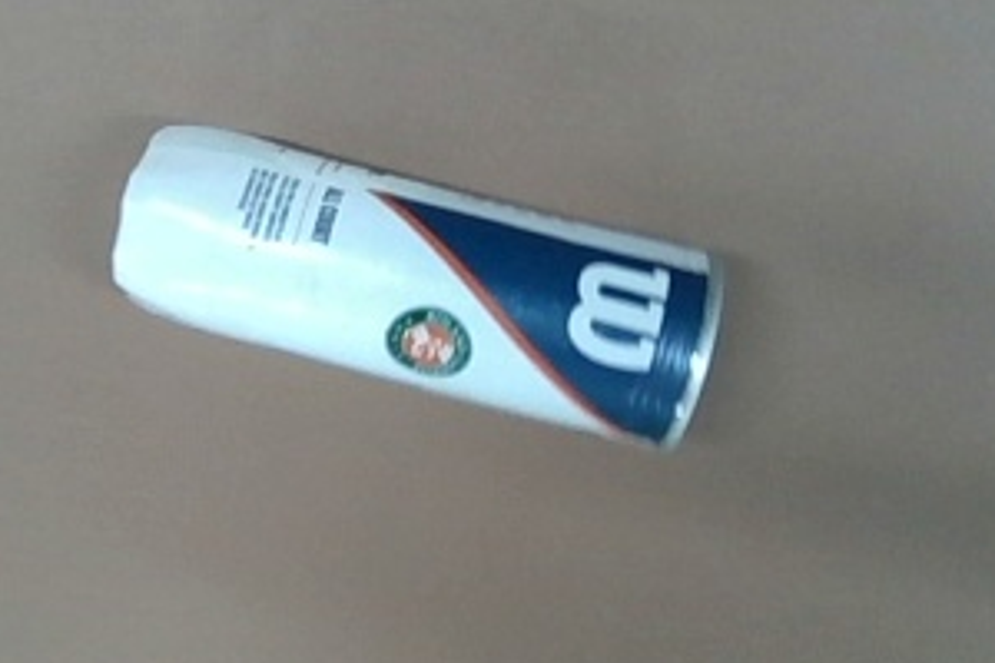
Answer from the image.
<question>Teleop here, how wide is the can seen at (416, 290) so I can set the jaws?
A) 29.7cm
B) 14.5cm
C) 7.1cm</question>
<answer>C) 7.1cm</answer>
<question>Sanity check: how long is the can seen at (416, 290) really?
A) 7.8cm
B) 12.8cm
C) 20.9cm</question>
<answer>C) 20.9cm</answer>
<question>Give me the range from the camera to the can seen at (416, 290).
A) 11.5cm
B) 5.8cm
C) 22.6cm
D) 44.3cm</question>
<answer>D) 44.3cm</answer>
